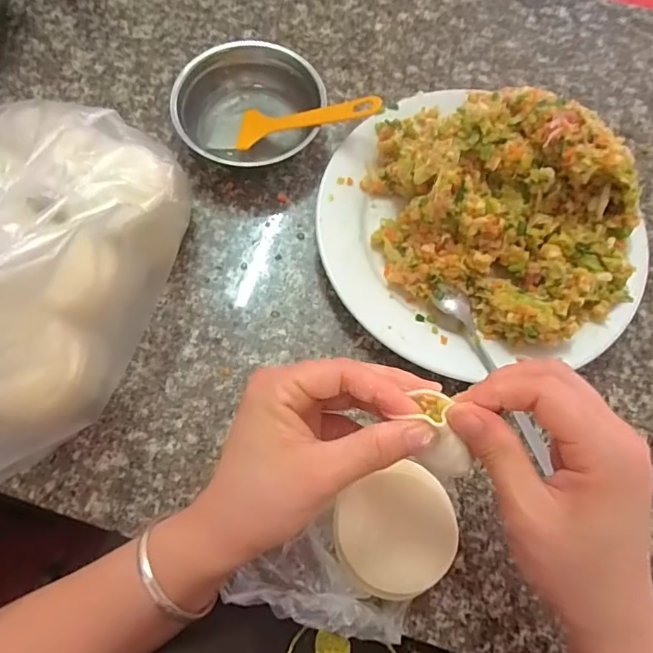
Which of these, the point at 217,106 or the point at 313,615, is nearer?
the point at 313,615

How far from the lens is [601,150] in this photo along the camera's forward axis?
13.60 inches

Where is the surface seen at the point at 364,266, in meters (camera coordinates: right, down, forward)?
(0.028, -0.045, 0.377)

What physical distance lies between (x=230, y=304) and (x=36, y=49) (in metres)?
0.310

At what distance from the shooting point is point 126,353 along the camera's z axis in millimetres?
348

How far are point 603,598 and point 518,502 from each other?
4.5cm

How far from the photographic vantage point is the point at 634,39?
48.3cm

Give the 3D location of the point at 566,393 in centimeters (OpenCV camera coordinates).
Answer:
(10.0, 2.8, 21.1)

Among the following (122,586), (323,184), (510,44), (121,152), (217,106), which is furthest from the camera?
(510,44)

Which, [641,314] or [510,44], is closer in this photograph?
[641,314]

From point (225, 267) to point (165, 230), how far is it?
2.62 inches

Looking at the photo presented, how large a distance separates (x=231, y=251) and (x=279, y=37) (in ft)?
0.736

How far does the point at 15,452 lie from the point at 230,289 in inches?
6.90

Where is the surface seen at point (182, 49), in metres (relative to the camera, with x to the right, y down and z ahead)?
(-0.132, -0.255, 0.455)

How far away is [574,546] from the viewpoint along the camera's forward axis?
0.200m

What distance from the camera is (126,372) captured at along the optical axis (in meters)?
0.358

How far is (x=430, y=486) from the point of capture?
310 mm

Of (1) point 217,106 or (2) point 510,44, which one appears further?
(2) point 510,44

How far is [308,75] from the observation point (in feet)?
1.308

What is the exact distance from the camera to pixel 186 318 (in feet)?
1.235

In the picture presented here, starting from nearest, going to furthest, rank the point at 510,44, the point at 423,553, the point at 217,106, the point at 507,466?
the point at 507,466 → the point at 423,553 → the point at 217,106 → the point at 510,44

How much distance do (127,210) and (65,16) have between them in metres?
0.313

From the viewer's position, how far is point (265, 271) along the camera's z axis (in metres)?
0.391
